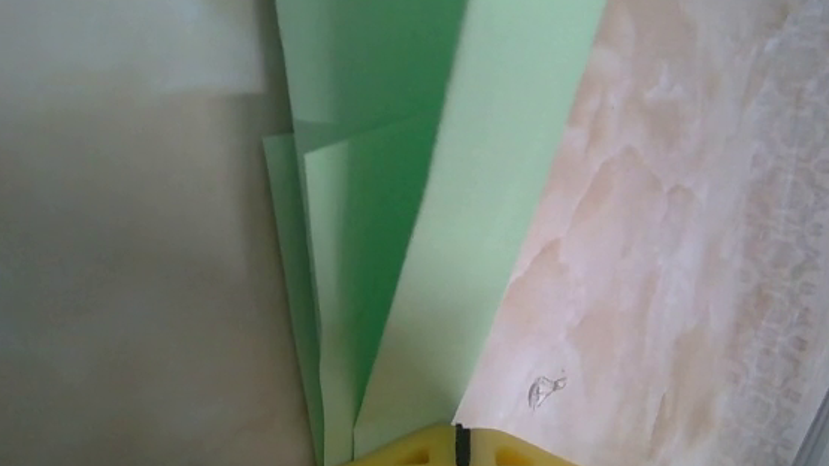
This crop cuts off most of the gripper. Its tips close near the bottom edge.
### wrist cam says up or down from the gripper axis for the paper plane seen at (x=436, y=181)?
Shift up.

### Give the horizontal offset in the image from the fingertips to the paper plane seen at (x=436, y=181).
3 mm to the left, approximately.

